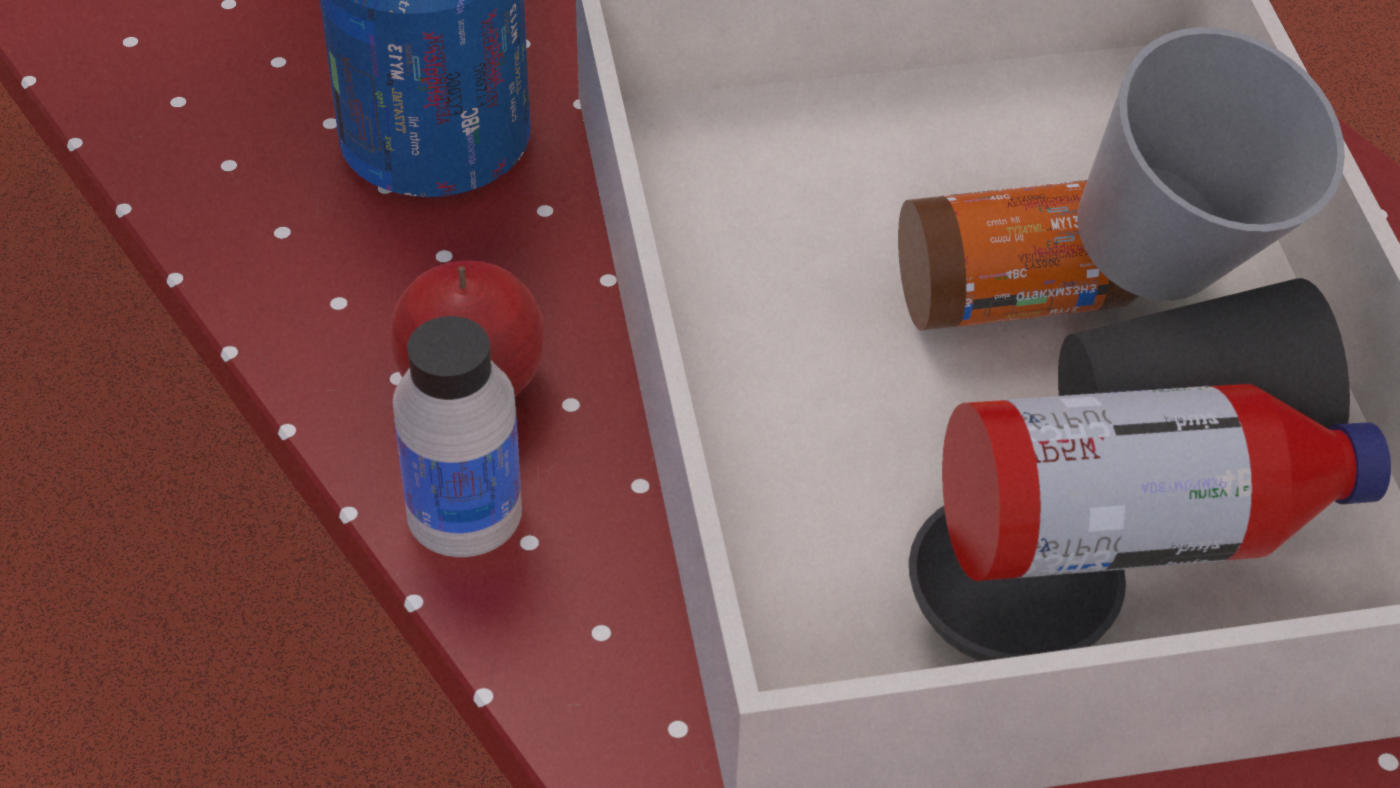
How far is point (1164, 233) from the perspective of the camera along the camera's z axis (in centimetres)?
87.2

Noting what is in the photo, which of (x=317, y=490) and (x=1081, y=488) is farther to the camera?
(x=317, y=490)

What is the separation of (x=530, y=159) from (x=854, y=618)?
0.292 metres

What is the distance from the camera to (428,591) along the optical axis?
878 millimetres

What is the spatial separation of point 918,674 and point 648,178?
341 mm

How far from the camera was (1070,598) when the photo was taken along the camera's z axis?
87.1 cm

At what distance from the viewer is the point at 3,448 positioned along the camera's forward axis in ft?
5.885

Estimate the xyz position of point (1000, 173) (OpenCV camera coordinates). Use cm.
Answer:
(13.7, -10.0, 103.7)

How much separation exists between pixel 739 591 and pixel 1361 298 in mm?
285

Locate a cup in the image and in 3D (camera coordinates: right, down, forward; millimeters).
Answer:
(1213, 155), at (211, -98, 936)

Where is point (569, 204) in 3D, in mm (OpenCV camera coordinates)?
(-59, -85, 1023)

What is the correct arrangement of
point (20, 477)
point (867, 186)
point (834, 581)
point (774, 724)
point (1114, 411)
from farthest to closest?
point (20, 477)
point (867, 186)
point (834, 581)
point (1114, 411)
point (774, 724)

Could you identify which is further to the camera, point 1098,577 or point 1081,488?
point 1098,577

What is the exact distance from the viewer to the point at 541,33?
1.102 metres

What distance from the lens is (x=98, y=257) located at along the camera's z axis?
76.21 inches

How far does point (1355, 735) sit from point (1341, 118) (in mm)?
1346

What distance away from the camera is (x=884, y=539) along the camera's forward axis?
89.5 centimetres

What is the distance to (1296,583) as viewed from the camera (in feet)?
2.902
